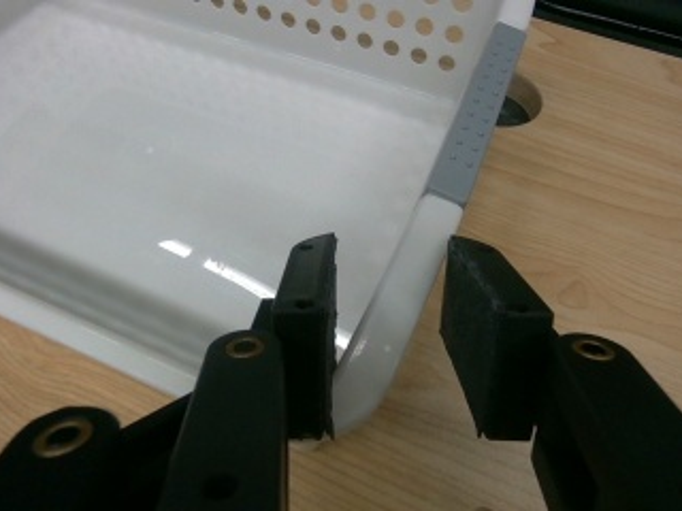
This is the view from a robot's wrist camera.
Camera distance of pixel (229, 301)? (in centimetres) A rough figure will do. 19 centimetres
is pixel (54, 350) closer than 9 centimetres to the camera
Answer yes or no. no
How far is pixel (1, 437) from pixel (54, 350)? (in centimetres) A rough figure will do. 3 centimetres
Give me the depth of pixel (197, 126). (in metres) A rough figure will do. 0.24 metres
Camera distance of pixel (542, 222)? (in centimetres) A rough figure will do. 21 centimetres
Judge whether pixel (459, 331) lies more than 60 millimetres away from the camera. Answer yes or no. yes
